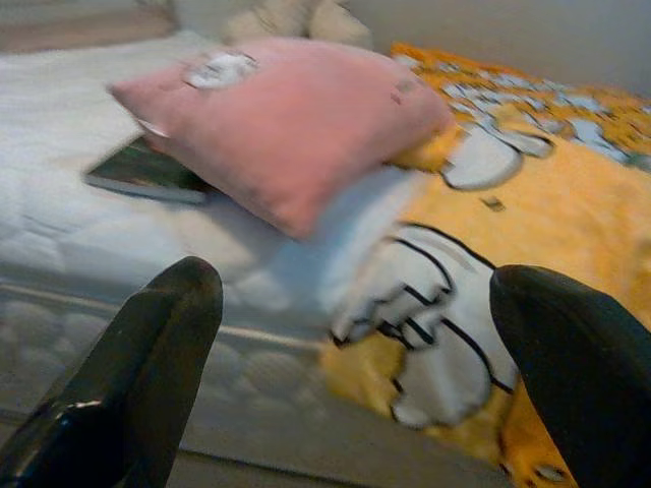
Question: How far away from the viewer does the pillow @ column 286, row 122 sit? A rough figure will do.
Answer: Roughly 0.38 meters from the viewpoint.

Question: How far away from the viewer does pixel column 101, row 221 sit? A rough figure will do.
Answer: Roughly 0.43 meters from the viewpoint.

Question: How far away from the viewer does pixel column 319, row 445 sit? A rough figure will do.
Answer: Roughly 0.48 meters from the viewpoint.

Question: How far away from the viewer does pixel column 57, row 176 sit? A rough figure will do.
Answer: Roughly 0.47 meters from the viewpoint.

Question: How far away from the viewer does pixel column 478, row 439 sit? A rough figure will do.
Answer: Roughly 0.39 meters from the viewpoint.

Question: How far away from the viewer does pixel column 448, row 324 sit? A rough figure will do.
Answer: Roughly 0.38 meters from the viewpoint.

